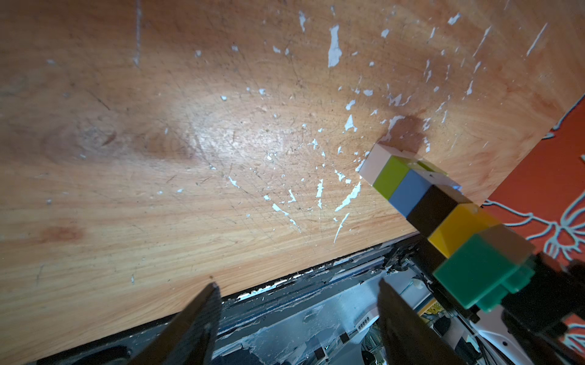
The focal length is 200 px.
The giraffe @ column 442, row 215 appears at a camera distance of 14.3 cm.
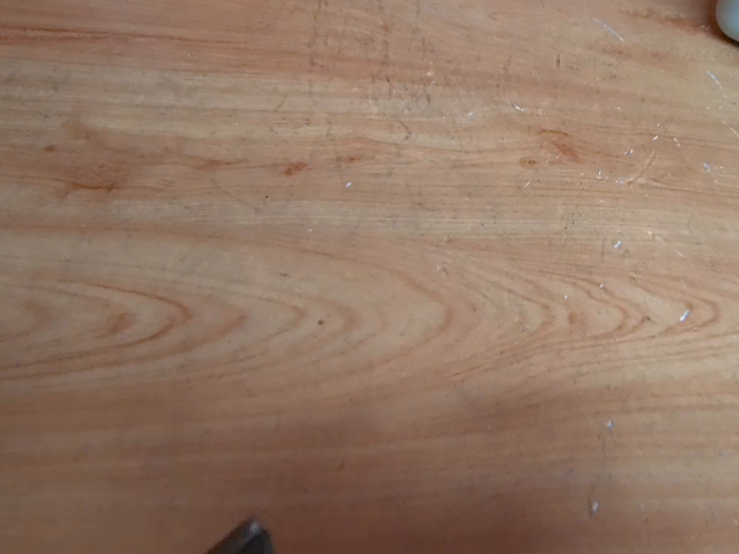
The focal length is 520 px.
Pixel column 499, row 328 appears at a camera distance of 17.9 cm.
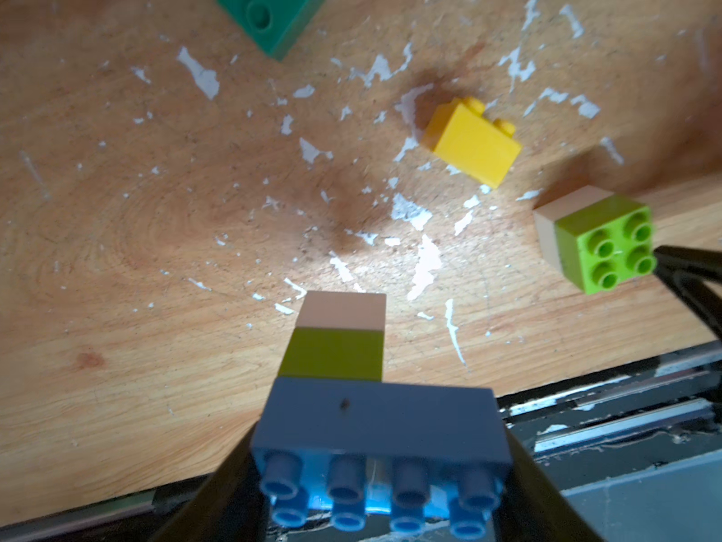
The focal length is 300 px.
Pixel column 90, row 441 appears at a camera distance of 22.6 cm.
